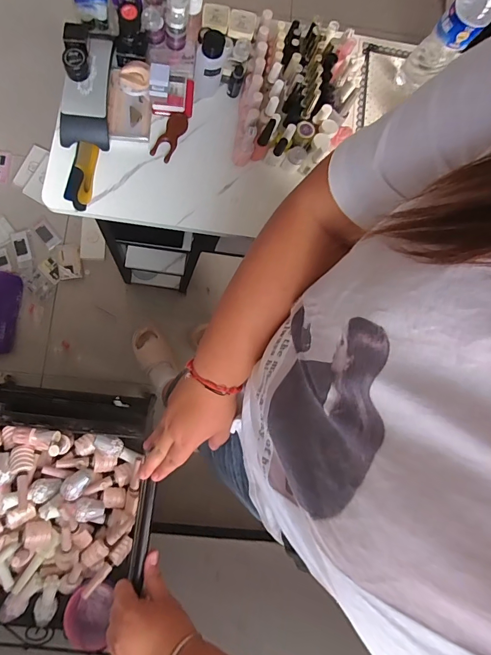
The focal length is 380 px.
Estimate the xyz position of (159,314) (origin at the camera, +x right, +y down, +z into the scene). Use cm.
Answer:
(-33.1, -5.7, 140.3)

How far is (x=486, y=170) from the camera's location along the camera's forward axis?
212mm

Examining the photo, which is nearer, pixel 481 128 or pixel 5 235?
pixel 481 128

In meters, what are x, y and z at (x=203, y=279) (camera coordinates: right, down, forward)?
(-0.161, -0.180, 1.376)

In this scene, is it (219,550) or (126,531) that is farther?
(219,550)

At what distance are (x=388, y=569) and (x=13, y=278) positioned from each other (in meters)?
1.348

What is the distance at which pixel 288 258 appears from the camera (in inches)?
14.83

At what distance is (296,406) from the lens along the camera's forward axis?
1.052 ft

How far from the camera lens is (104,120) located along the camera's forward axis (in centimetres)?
58.1

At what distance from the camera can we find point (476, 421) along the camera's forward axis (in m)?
0.193

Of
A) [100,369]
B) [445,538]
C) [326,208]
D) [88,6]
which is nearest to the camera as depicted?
[445,538]

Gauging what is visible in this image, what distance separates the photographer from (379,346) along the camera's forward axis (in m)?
0.226

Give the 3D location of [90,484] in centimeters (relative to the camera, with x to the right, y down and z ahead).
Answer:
(-26.5, 26.0, 64.3)

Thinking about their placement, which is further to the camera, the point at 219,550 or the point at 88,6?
the point at 219,550

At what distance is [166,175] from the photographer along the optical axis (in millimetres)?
632

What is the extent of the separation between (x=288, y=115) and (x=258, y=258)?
0.391 meters

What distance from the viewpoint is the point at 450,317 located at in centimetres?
20.1

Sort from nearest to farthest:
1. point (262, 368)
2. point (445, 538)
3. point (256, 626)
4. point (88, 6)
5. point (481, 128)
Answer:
point (445, 538) < point (481, 128) < point (262, 368) < point (88, 6) < point (256, 626)

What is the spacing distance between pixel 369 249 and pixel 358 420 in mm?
106

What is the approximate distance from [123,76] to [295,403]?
24.15 inches

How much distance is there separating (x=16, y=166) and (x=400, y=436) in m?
1.516

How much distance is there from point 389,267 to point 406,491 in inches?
4.53

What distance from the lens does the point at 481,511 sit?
0.617ft
